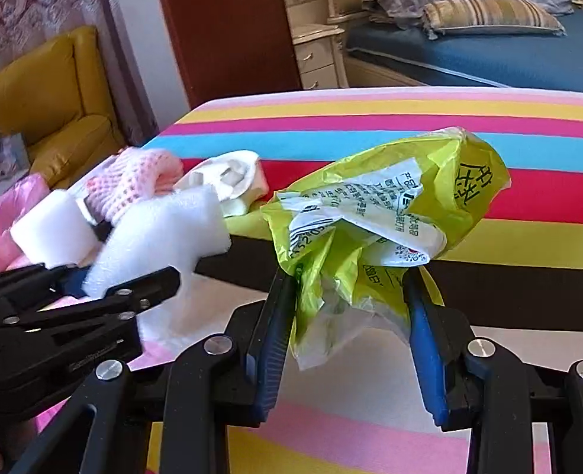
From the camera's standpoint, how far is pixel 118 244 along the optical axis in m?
0.21

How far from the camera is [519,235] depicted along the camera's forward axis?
0.20 m

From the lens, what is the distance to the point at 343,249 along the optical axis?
0.11m

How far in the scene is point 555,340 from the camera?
0.14 metres

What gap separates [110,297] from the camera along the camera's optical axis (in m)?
0.16

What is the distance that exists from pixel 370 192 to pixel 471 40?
1.29 m

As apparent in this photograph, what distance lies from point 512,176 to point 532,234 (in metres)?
0.07

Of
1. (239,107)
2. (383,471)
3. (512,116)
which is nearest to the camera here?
(383,471)

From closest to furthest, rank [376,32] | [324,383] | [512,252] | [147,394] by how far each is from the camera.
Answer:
[147,394]
[324,383]
[512,252]
[376,32]

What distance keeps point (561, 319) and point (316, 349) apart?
0.433 feet

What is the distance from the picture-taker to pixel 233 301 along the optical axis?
230 mm

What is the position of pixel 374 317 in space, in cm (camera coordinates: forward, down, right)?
(11.6, 2.7, 2.6)

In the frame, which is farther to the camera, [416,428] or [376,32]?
[376,32]

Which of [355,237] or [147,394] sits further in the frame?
[355,237]

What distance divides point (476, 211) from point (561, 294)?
110 mm

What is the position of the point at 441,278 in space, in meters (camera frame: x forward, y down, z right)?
(0.199, 0.026, 0.086)

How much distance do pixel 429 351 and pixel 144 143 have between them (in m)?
1.92

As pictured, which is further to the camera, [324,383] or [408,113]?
[408,113]

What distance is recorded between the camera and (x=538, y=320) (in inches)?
6.10

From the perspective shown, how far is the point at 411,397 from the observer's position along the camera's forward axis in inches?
5.98

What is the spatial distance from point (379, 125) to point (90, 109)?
4.778ft

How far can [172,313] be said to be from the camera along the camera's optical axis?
21.9 cm

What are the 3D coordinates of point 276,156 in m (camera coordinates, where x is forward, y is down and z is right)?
(0.369, -0.082, -0.016)
